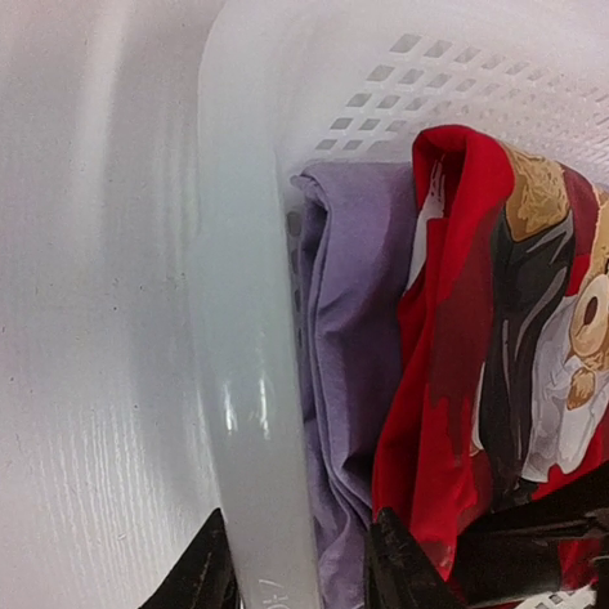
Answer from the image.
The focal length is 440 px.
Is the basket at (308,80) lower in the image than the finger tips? no
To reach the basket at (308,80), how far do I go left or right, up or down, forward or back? right 0.0 inches, then up 3.7 inches, then forward 2.1 inches
